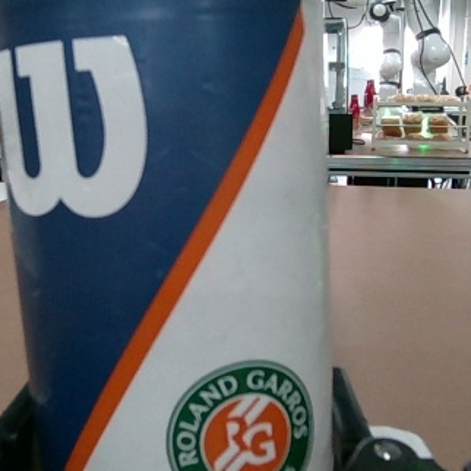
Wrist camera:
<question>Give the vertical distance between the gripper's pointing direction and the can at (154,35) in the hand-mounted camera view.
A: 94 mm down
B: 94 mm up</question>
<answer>B: 94 mm up</answer>
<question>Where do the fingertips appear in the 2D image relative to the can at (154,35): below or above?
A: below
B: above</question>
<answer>A: below</answer>
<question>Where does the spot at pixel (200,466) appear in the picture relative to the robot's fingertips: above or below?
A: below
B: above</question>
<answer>A: below</answer>
